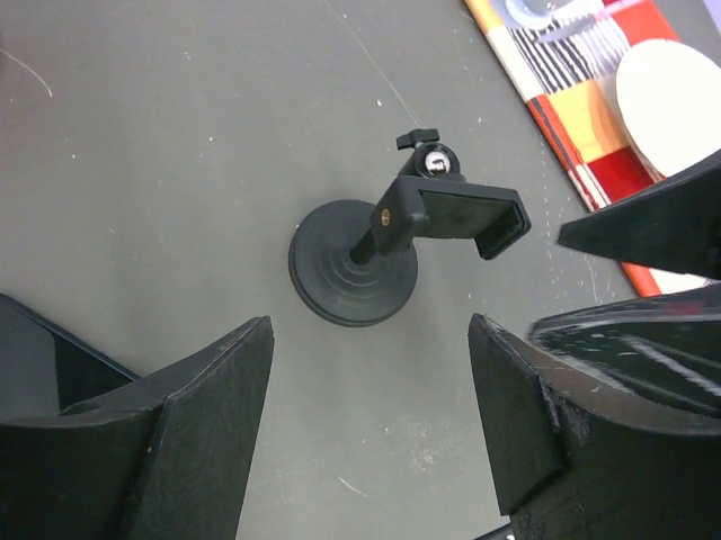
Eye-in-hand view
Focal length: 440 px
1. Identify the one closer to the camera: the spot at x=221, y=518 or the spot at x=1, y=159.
the spot at x=221, y=518
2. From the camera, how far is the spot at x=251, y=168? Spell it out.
thirty-eight centimetres
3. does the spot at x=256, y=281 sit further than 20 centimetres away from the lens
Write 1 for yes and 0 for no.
1
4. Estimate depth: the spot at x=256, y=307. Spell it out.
thirty-five centimetres
